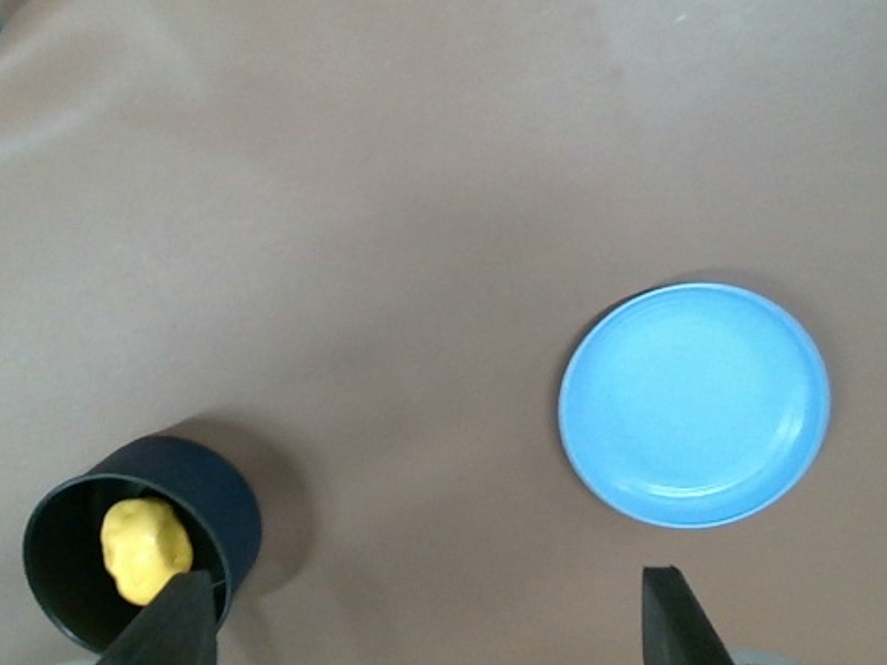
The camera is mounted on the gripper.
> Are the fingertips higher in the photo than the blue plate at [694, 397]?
No.
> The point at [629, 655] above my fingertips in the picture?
No.
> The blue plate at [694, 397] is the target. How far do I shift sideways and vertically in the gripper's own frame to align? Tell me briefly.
Go 184 mm right and 51 mm down.
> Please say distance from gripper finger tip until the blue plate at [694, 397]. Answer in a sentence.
The Euclidean distance from the gripper fingertips to the blue plate at [694, 397] is 439 mm.
